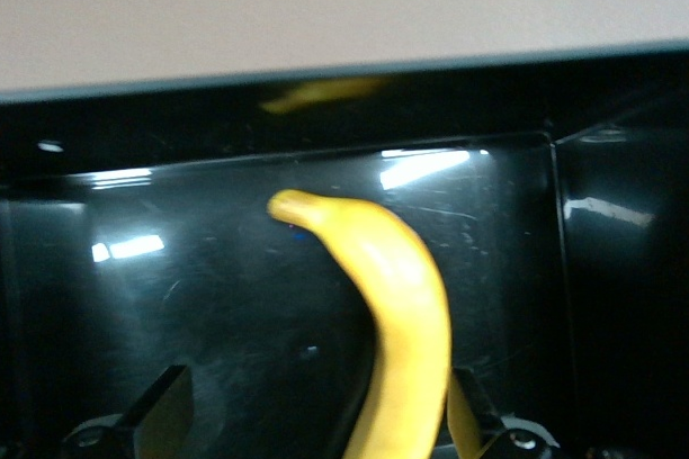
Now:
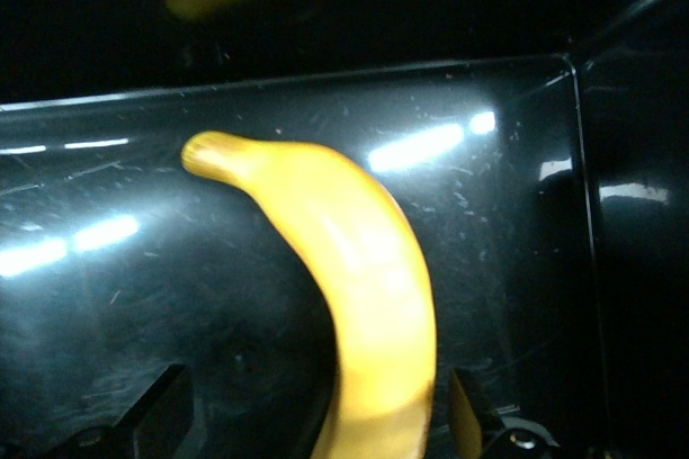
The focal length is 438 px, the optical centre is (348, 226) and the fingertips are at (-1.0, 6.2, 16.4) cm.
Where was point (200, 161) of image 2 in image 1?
[283, 210]
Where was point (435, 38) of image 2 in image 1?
[449, 126]
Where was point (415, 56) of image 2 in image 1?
[435, 134]
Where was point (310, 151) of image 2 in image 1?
[363, 207]
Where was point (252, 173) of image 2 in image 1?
[322, 221]
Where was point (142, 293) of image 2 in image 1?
[233, 303]
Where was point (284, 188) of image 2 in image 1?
[345, 233]
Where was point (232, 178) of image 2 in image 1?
[306, 223]
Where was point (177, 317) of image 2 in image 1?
[259, 321]
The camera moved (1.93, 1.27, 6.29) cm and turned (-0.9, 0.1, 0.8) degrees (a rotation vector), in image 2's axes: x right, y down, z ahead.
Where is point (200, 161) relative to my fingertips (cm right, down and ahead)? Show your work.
Match in image 1: (283, 210)
Lens distortion: small
With the camera's turn undone = (283, 210) rotated by (0.9, -0.1, -0.8) degrees = (282, 204)
Disparity in x = 282 - 200 = 82 px
Pixels from centre = 282 - 348 = -66 px
Depth = (focal length * move right - pixels from centre * move ahead) / disparity = (438 * 1.93 - (-66) * 6.29) / 82 = (845.34 - (-415.14)) / 82 = 1260.48 / 82 = 15.4 cm
Right of the camera = (x - centre x) * depth / focal length = (200 - 348) * 15.4 / 438 = -5.2 cm
Down from the camera = (y - centre y) * depth / focal length = (161 - 226) * 15.4 / 438 = -2.3 cm
Offset = (right, down, depth) - fingertips = (-5.2, -2.3, 15.4) - (-1.0, 6.2, 16.4) = (-4.2, -8.5, -1.0) cm
Is that point where the fingertips would close? no
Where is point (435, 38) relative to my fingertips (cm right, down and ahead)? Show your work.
Match in image 1: (449, 126)
Lens distortion: small
With the camera's turn undone = (449, 126) rotated by (0.9, -0.1, -0.8) degrees = (447, 117)
Disparity in y = 117 - 38 = 79 px
Pixels from centre = 117 - 226 = -109 px
Depth = (focal length * move down - pixels from centre * move ahead) / disparity = (438 * 1.27 - (-109) * 6.29) / 79 = (556.26 - (-685.61)) / 79 = 1241.87 / 79 = 15.7 cm
Right of the camera = (x - centre x) * depth / focal length = (435 - 348) * 15.7 / 438 = 3.1 cm
Down from the camera = (y - centre y) * depth / focal length = (38 - 226) * 15.7 / 438 = -6.7 cm
Offset = (right, down, depth) - fingertips = (3.1, -6.7, 15.7) - (-1.0, 6.2, 16.4) = (4.1, -12.9, -0.7) cm
Is that point where the fingertips would close? no
